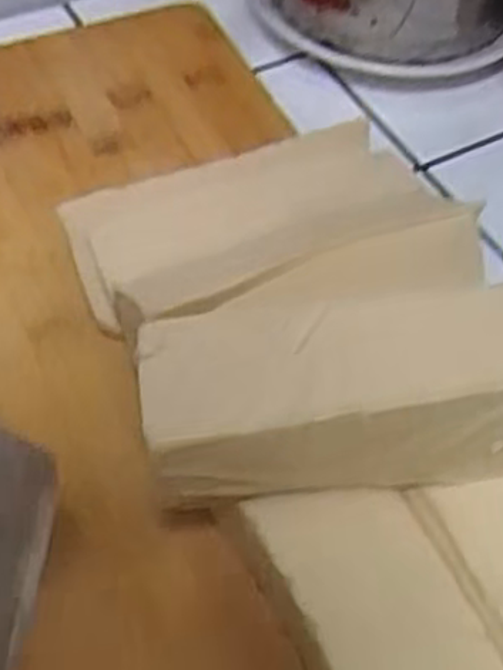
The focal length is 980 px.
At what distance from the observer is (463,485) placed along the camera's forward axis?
0.297 m

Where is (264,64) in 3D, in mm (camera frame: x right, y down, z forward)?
(7, -142, 514)

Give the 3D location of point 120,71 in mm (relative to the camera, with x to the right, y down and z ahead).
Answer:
(-62, -125, 466)

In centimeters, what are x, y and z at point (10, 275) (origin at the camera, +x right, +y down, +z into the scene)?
(-9.5, -2.4, 39.6)

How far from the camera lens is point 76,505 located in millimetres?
336

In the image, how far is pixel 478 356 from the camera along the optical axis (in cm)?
27.3

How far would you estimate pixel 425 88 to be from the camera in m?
0.499

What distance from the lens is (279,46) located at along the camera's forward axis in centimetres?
51.0

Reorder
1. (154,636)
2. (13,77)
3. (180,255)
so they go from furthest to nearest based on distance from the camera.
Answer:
(13,77), (180,255), (154,636)

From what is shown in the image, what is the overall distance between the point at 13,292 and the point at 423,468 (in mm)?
184

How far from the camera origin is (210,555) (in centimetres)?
32.7

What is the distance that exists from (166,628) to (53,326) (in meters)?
0.126

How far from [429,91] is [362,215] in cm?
17.6

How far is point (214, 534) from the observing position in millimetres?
331

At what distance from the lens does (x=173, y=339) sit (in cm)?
28.9

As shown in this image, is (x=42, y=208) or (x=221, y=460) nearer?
(x=221, y=460)

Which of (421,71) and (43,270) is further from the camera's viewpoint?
(421,71)

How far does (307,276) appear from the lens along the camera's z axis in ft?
1.066

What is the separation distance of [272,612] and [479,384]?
0.105 metres

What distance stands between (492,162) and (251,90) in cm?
12.6

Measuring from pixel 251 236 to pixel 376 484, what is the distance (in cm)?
10.4

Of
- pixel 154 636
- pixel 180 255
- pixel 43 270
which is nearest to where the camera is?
pixel 154 636

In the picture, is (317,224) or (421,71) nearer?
(317,224)
